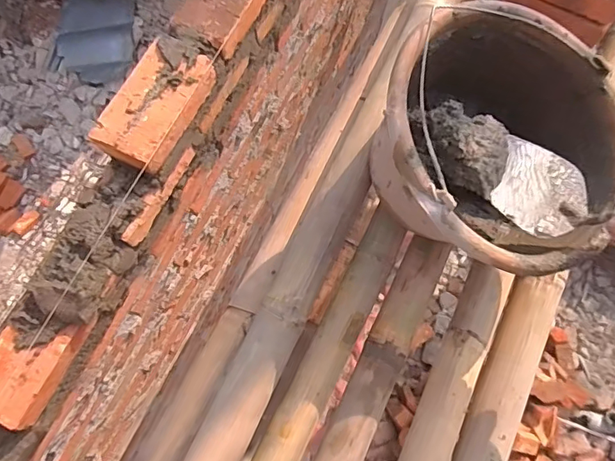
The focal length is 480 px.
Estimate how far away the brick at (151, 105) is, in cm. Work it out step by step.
Edge pixels: (188, 47), (113, 159)
True size ≈ 16.5 cm
Size in pixels = √((188 − 113)² + (159 − 47)²) = 135 px
Depth = focal length × true size / size in pixels = 480 × 16.5 / 135 = 58.7 cm
